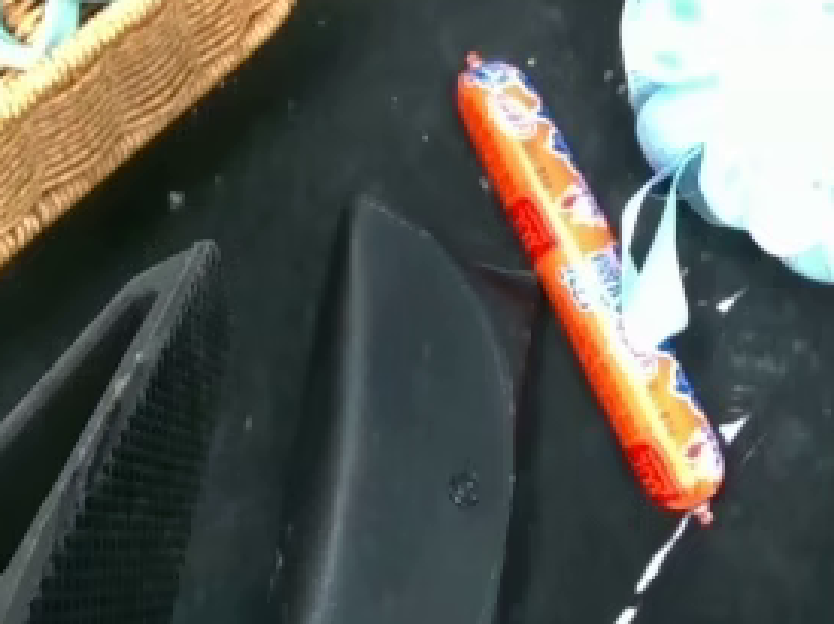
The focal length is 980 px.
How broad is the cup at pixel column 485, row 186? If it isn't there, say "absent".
absent
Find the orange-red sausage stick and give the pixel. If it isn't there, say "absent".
column 586, row 316
